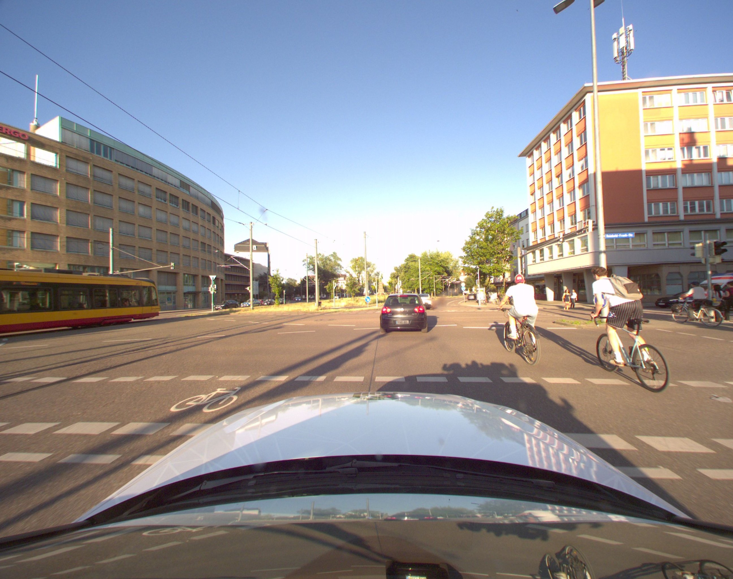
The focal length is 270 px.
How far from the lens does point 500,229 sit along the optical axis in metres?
38.4

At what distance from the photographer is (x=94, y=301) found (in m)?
17.4

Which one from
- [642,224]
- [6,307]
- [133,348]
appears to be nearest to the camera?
[133,348]

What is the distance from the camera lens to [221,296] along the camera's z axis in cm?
7202

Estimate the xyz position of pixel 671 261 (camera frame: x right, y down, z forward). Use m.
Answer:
(30.27, -2.62, 27.67)

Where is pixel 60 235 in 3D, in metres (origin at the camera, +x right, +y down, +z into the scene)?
(-39.71, -6.64, 34.98)

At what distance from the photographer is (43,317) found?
14.7 metres

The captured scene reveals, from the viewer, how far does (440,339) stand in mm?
8407

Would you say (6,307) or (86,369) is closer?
(86,369)

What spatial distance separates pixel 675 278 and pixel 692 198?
8255 millimetres

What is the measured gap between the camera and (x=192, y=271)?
54.4 meters

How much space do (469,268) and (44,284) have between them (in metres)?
50.4

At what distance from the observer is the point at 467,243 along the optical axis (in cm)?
4959

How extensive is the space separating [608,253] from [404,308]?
30061mm

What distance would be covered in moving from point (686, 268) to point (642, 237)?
510 cm

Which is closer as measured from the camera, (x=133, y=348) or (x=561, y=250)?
(x=133, y=348)

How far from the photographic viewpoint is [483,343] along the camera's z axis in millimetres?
7632

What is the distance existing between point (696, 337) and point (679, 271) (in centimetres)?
2971

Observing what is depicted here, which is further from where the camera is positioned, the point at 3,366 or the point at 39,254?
the point at 39,254

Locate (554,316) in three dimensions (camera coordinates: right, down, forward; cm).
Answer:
(985, 152, 1473)

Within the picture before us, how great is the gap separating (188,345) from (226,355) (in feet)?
9.35

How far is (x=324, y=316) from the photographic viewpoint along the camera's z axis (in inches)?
768

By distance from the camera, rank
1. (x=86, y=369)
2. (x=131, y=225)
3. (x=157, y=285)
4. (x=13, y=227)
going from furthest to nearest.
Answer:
(x=131, y=225) → (x=13, y=227) → (x=157, y=285) → (x=86, y=369)
